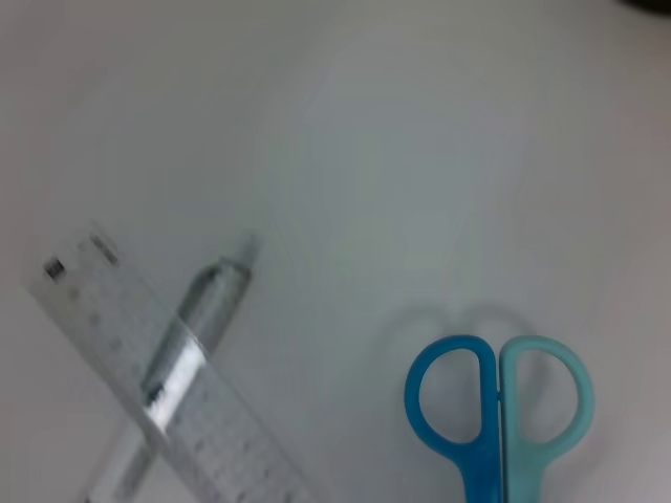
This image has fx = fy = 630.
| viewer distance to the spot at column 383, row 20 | 222 millimeters |
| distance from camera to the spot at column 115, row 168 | 220 millimeters |
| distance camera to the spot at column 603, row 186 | 209 millimeters |
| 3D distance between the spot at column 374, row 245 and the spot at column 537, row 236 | 53 millimeters |
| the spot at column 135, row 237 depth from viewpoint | 215 millimeters |
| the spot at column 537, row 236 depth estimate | 207 millimeters |
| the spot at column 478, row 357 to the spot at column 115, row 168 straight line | 137 millimeters |
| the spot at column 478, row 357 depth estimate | 200 millimeters |
